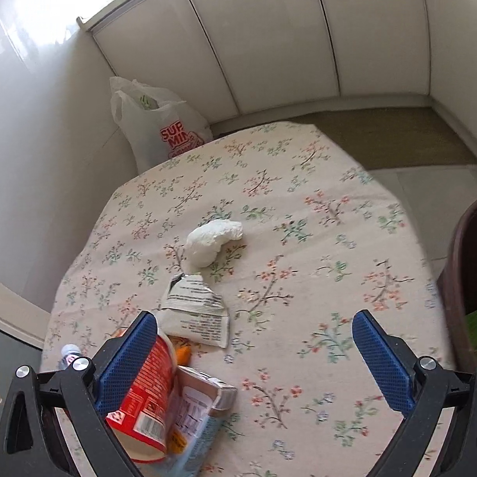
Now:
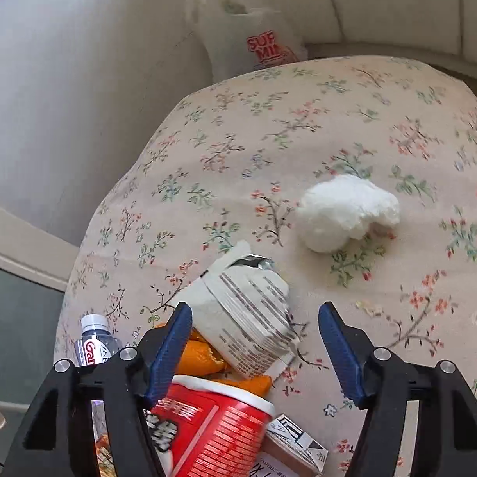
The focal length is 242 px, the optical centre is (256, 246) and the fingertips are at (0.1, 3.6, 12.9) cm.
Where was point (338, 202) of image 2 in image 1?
[201, 233]
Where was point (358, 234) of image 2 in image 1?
[216, 248]
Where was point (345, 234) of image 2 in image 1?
[208, 250]
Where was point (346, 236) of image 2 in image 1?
[210, 251]
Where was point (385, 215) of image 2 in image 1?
[232, 233]
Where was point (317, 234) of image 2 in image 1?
[194, 254]
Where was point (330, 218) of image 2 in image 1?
[197, 243]
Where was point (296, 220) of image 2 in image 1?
[187, 253]
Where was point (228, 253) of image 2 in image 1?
[154, 284]
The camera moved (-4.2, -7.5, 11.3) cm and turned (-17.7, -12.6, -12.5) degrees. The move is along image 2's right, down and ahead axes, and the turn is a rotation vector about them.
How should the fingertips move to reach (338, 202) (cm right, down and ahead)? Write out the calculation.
Match in image 1: (201, 233)
Lens distortion: too large to triangulate
Depth ≈ 14.7 cm
Right of the camera ≈ 5.3 cm
Down from the camera ≈ -2.9 cm
From the fingertips = (right, down, depth) − fingertips = (5.3, -2.9, 14.7) − (0.1, 3.6, 12.9) = (5.2, -6.5, 1.8) cm
Between the fingers? no
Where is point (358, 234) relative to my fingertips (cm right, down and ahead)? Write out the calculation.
Match in image 1: (216, 248)
Lens distortion: too large to triangulate
Depth ≈ 14.6 cm
Right of the camera ≈ 6.6 cm
Down from the camera ≈ -0.8 cm
From the fingertips = (right, down, depth) − fingertips = (6.6, -0.8, 14.6) − (0.1, 3.6, 12.9) = (6.5, -4.4, 1.7) cm
Between the fingers? no
